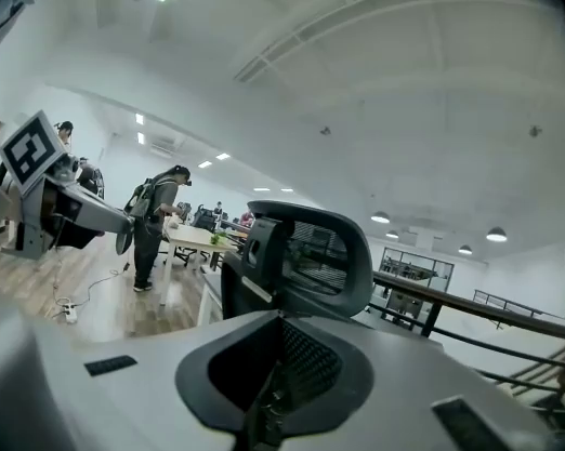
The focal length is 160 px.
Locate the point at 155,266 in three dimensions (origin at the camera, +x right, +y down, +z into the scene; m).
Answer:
(-2.072, 0.662, 2.201)

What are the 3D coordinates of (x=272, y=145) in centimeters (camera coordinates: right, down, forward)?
(-18.4, -147.2, 282.3)

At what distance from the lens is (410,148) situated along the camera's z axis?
2.297 metres

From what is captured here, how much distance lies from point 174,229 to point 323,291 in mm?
2088

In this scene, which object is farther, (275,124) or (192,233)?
(275,124)

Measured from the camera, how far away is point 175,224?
195.8cm

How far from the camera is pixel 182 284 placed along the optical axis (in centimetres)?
201.4

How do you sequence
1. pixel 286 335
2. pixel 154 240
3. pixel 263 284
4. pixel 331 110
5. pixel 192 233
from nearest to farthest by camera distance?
1. pixel 286 335
2. pixel 263 284
3. pixel 154 240
4. pixel 192 233
5. pixel 331 110

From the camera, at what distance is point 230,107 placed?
2.267 metres

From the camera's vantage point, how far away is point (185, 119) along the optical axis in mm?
2009

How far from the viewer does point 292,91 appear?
221.2 cm

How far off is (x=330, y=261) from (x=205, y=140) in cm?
277.2

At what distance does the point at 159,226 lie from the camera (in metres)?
1.603

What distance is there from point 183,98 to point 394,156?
373.2 cm

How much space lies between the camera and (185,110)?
196.4cm

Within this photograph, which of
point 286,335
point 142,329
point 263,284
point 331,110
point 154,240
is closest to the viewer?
point 286,335

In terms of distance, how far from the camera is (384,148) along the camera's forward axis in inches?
102.06

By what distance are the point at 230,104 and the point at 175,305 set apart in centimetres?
299.0

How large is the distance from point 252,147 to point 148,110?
1.765 metres

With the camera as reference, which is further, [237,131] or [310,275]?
[237,131]

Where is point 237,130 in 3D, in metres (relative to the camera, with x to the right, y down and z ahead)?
(-0.741, -1.595, 2.454)

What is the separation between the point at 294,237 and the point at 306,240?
0.022 metres

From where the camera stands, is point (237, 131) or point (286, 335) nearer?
point (286, 335)
